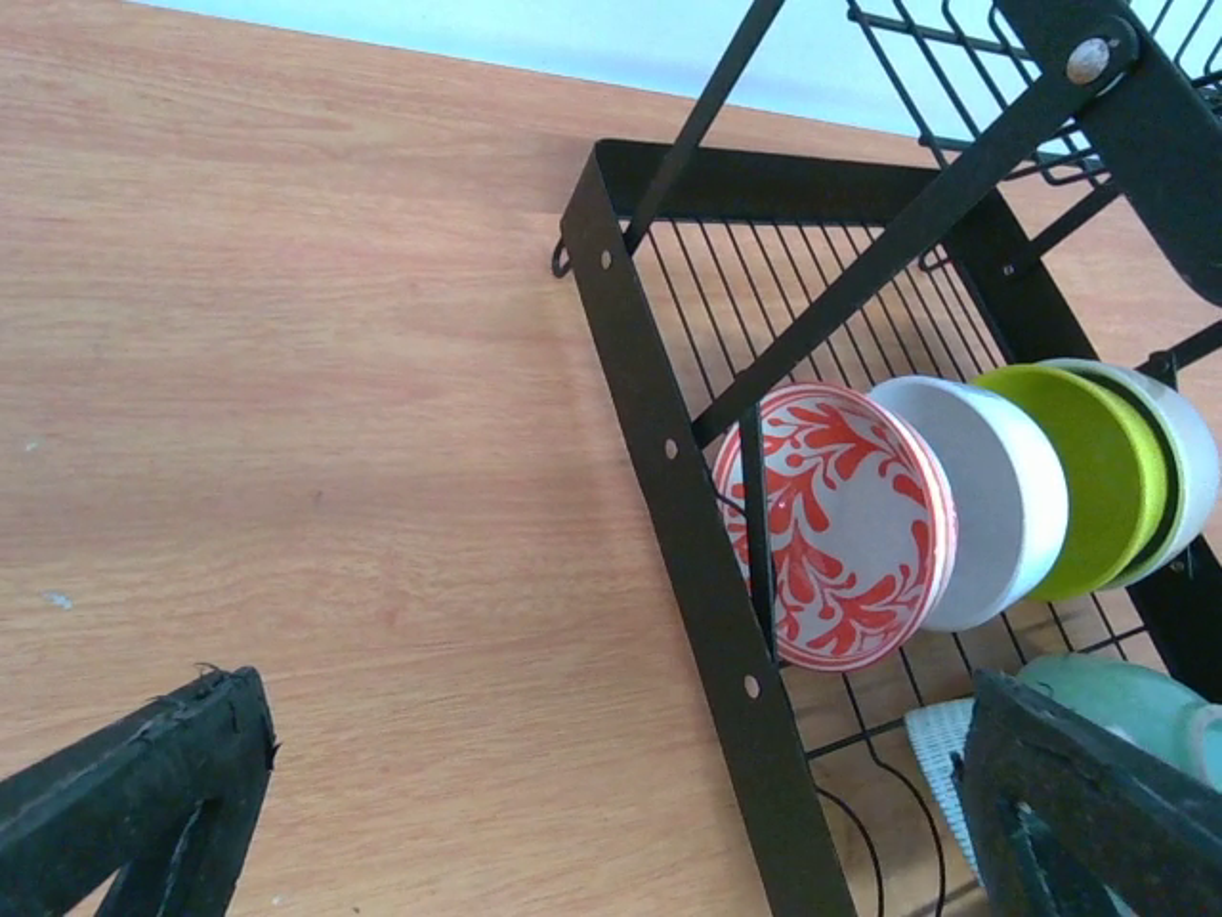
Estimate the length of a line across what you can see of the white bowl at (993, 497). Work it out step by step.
Real size ≈ 9.1 cm
Edges: (955, 382), (1005, 608)
Apparent size = √((1005 − 955)² + (608 − 382)²) = 231 px
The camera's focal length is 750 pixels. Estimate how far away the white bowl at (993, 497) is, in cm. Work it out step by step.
Depth = focal length × real size / apparent size = 750 × 9.1 / 231 = 29.5 cm
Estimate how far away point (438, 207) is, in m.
0.386
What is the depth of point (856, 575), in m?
0.326
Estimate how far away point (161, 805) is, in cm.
7.4
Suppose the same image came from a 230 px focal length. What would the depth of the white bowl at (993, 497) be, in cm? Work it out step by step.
Depth = focal length × real size / apparent size = 230 × 9.1 / 231 = 9.1 cm
